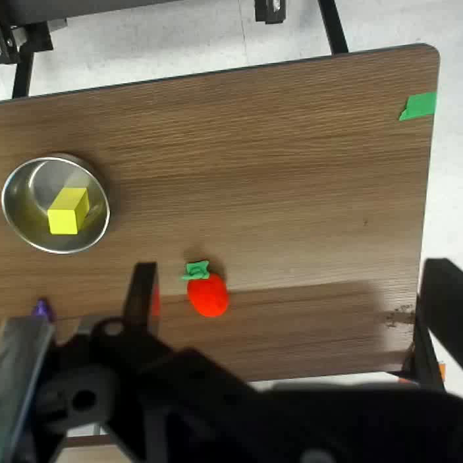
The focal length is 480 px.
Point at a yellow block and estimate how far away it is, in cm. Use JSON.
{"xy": [68, 208], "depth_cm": 53.6}
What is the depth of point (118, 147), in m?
0.552
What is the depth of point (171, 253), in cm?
61.9
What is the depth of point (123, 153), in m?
0.556
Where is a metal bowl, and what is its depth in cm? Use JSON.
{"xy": [54, 172], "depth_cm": 56.7}
